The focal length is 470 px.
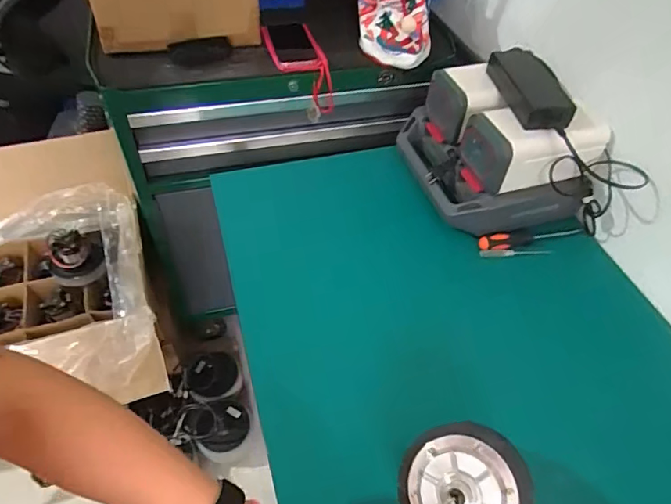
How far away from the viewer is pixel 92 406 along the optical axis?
31.1cm

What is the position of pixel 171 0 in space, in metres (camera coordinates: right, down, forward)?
(-0.283, -0.434, 0.815)

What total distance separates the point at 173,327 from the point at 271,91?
650 mm

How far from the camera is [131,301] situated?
3.723ft

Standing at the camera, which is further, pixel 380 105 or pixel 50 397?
pixel 380 105

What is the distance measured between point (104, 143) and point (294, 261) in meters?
0.538

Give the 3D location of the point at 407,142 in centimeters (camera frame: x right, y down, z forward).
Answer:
(13.8, -20.9, 90.4)

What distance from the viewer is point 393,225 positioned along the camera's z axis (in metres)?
1.057

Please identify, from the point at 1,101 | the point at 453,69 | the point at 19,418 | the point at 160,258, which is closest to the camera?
the point at 19,418

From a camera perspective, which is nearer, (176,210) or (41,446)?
(41,446)

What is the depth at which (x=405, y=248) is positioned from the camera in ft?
3.629

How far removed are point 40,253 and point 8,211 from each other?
127 mm

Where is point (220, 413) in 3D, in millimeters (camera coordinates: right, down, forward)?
(-296, 417, 1219)

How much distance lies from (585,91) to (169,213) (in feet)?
2.863

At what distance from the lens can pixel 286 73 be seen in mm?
845

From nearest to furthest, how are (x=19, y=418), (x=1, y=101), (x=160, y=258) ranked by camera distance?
1. (x=19, y=418)
2. (x=160, y=258)
3. (x=1, y=101)

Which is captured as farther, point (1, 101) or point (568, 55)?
point (1, 101)

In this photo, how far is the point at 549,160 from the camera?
70.5 centimetres

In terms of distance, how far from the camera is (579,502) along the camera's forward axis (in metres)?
0.548

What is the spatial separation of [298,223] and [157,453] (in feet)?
2.410

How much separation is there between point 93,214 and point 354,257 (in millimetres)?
675

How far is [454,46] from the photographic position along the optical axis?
3.331ft

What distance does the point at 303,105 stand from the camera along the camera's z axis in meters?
0.902
